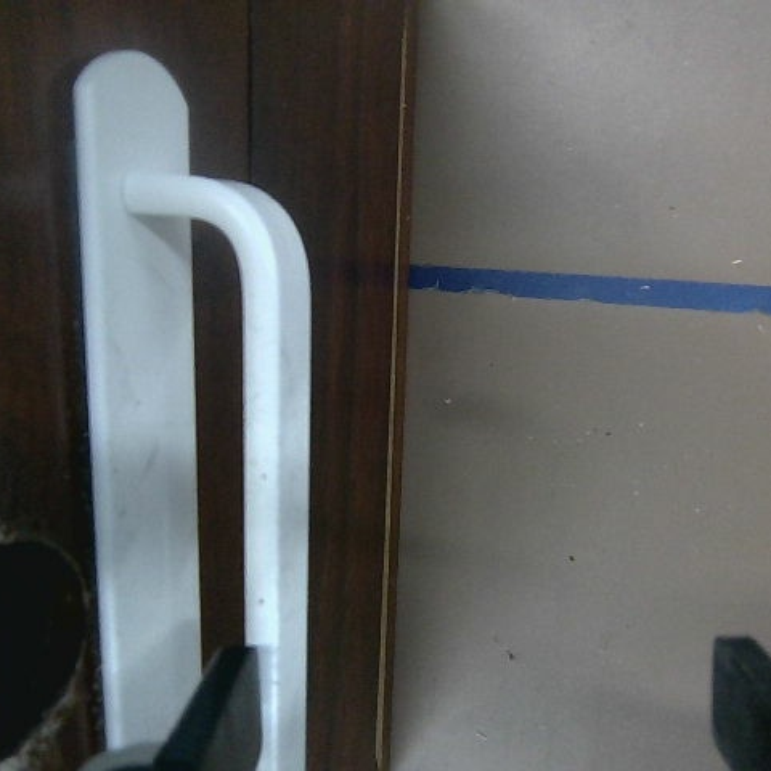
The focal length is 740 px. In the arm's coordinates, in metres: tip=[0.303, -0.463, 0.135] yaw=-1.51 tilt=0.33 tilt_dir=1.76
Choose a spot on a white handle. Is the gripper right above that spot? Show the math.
White handle: pixel (130, 108)
Where the gripper would land: (569, 493)
Error right in the picture ≈ -0.056 m
Error up in the picture ≈ 0.113 m
Picture right, in the arm's axes = (cos(yaw), sin(yaw)) = (cos(-1.51), sin(-1.51)) = (0.061, -0.998)
Picture up, in the arm's axes = (-sin(yaw), cos(yaw)) = (0.998, 0.061)
Move = error right × picture right + error up × picture up = -0.056 × (0.061, -0.998) + 0.113 × (0.998, 0.061) = (0.109, 0.063) m
Goal = tip + move = (0.303, -0.463) + (0.109, 0.063) = (0.412, -0.400) m
Length of the move = √(0.109² + 0.063²) = 0.126 m
Lined up (within 0.02 m)? 0.126 ≥ 0.02, so no
